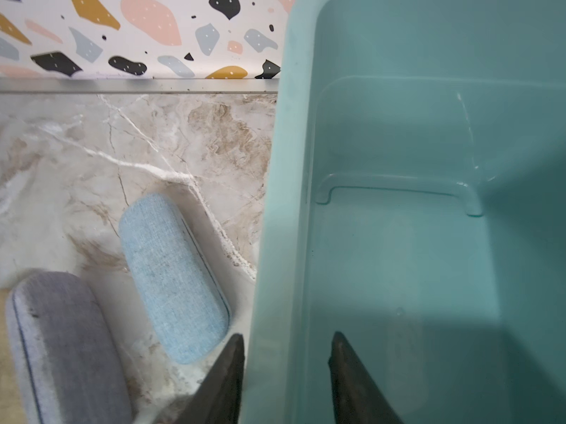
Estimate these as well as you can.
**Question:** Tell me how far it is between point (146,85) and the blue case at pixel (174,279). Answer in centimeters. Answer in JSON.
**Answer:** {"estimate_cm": 25.5}

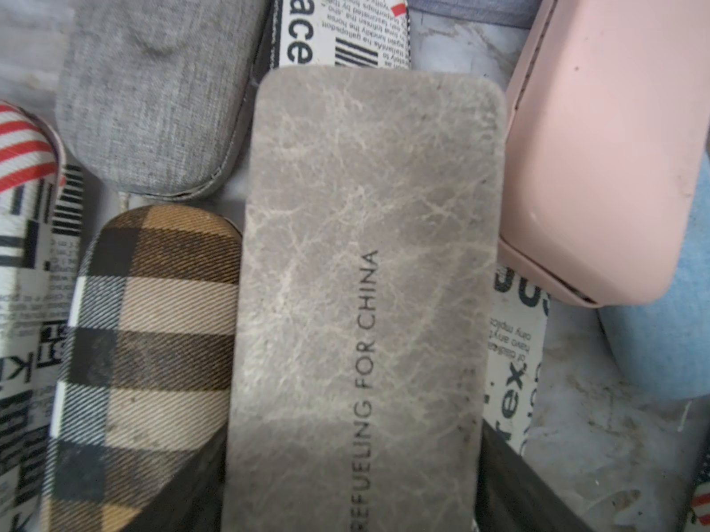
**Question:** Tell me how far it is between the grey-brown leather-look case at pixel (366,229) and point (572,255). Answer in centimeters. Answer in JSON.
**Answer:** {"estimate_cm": 6.9}

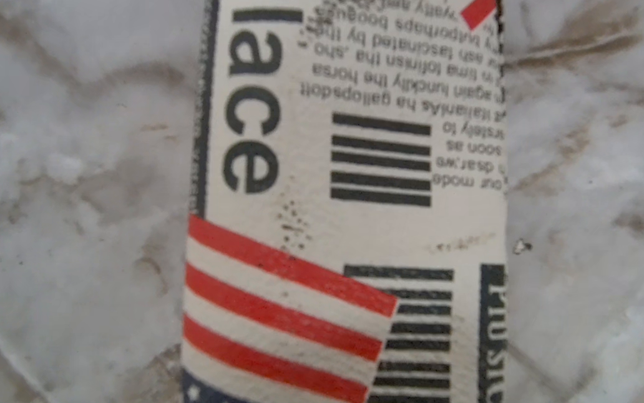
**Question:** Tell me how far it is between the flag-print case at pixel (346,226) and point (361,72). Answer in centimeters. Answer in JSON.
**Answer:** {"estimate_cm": 2.6}

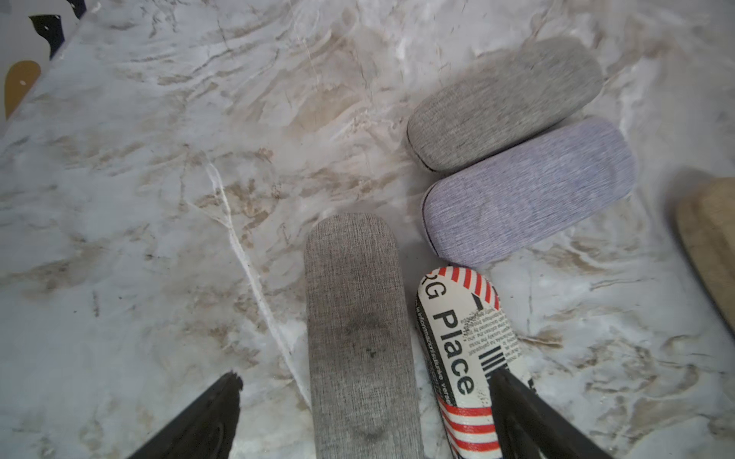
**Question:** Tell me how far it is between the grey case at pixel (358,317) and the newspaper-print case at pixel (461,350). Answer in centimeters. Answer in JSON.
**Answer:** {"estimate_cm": 6.0}

